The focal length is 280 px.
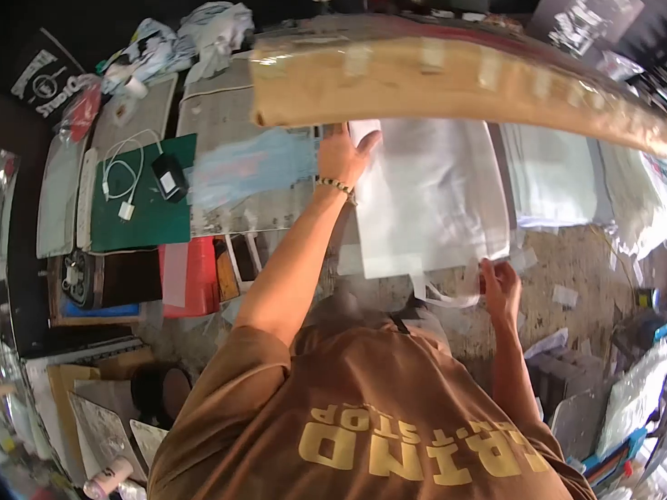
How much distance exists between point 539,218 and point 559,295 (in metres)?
1.06

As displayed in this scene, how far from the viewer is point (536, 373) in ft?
3.43

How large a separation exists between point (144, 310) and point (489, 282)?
167.1 centimetres

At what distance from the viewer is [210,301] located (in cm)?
85.4

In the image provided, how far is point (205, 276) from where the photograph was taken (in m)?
0.85

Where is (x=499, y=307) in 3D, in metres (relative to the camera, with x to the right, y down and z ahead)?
(0.283, 0.100, 0.414)

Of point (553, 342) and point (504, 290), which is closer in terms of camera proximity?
point (504, 290)

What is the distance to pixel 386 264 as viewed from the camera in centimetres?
50.0

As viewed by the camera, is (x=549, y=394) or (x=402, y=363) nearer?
(x=402, y=363)

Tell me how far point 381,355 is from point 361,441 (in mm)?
210

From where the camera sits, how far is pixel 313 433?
0.20 m

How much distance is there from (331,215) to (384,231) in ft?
0.41

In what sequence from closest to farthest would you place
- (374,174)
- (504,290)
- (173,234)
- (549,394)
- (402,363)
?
(402,363), (504,290), (374,174), (173,234), (549,394)

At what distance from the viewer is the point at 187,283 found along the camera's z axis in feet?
2.73

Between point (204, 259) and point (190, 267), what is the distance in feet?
0.18

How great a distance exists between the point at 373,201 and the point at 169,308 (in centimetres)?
78.2

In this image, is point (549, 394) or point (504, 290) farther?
point (549, 394)

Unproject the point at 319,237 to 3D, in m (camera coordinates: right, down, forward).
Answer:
(-0.021, -0.018, 0.409)

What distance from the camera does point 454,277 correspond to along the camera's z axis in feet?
1.63

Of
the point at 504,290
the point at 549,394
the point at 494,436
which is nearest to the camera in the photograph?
the point at 494,436

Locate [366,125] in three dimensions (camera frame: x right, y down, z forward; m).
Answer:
(0.057, -0.234, 0.490)

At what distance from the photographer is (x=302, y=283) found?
1.269 ft

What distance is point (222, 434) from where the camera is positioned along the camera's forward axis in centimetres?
17.9
